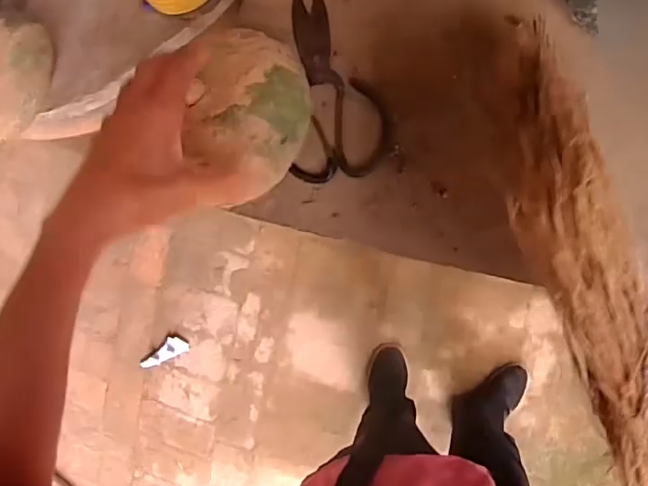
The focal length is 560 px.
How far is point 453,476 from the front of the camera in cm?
49.6

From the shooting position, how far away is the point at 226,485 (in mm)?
1359

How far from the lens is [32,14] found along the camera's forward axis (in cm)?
57.1

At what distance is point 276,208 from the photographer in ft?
1.642

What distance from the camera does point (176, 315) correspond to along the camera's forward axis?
1384 mm

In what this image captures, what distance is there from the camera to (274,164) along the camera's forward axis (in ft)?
1.452

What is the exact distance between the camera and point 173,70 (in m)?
0.377

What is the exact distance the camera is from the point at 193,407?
1.376m
